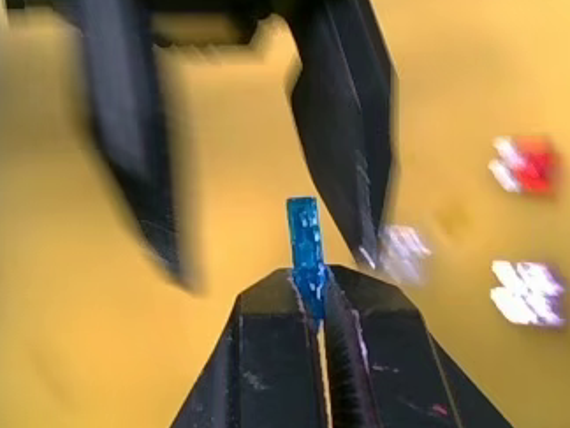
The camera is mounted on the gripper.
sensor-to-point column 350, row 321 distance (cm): 7.6
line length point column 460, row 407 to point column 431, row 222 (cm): 17.6
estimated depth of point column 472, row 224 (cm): 23.8
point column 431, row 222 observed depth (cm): 24.0
